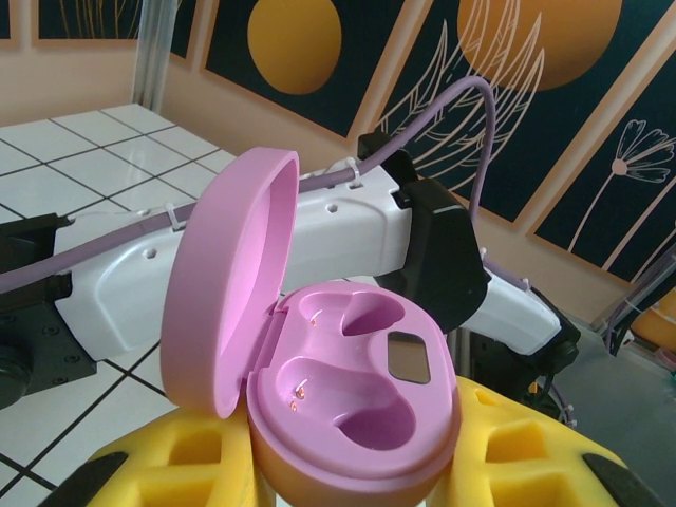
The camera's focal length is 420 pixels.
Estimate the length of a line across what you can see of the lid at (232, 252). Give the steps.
True span: about 4.9 cm
Opposite edges: (191, 407), (261, 148)
Span in the image = sqrt((261 - 191)^2 + (407 - 148)^2) = 268 px
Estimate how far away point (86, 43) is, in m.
0.67
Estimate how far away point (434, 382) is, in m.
0.08
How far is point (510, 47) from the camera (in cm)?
65.5
